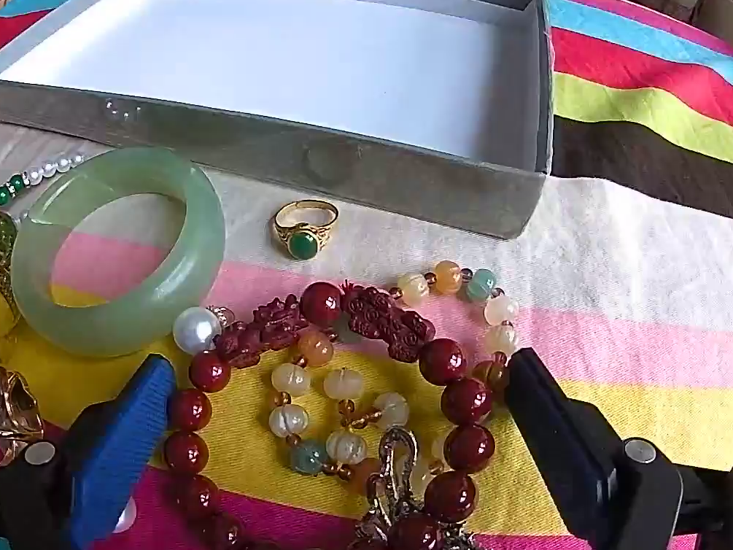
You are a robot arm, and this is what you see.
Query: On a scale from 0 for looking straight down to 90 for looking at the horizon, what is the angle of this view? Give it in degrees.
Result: 32 deg.
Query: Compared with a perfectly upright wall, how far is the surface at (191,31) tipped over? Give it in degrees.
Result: 89 deg.
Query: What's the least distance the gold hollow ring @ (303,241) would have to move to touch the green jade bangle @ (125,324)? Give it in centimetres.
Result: 1.6cm.
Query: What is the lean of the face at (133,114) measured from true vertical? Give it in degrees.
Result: 2 deg.
